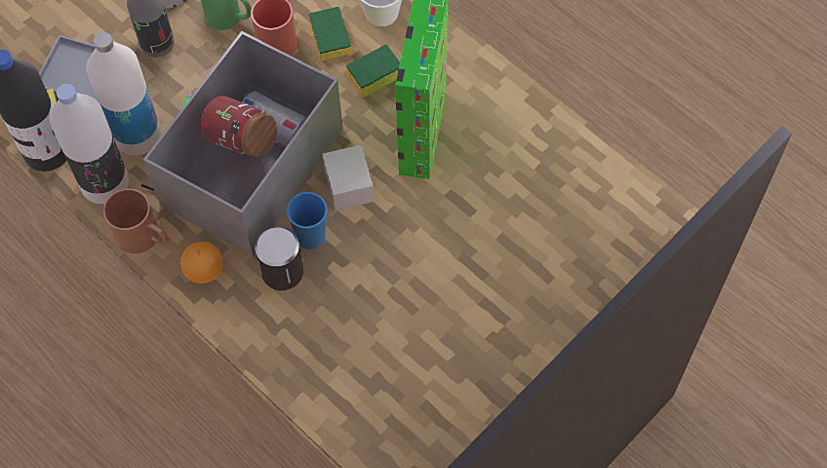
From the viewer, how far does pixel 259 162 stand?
261.6cm

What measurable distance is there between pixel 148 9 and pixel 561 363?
1.057 m

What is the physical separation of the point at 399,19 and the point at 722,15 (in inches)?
51.13

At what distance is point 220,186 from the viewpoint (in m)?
2.594

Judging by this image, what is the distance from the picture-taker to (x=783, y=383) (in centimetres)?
329.4

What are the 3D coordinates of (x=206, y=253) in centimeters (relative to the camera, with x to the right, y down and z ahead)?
(-35.5, 3.3, 246.8)

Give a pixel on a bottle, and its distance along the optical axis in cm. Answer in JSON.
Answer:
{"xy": [88, 144], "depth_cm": 240.0}

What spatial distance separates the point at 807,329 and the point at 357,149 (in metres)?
1.342

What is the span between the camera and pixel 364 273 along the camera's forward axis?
99.19 inches

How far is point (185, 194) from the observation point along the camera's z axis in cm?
245.8

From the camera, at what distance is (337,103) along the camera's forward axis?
8.385 ft

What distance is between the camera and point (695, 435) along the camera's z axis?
324.2 cm

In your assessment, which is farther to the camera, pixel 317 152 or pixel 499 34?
pixel 499 34

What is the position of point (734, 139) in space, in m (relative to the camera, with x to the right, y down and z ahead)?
(0.798, -0.234, 3.576)

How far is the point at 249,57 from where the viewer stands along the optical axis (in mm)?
2601

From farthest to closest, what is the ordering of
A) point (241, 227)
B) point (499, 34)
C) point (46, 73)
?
point (499, 34)
point (46, 73)
point (241, 227)

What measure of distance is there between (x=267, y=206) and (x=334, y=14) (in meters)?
0.453

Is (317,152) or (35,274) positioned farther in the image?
(35,274)

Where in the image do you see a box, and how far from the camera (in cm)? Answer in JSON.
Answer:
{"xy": [348, 177], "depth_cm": 253.3}
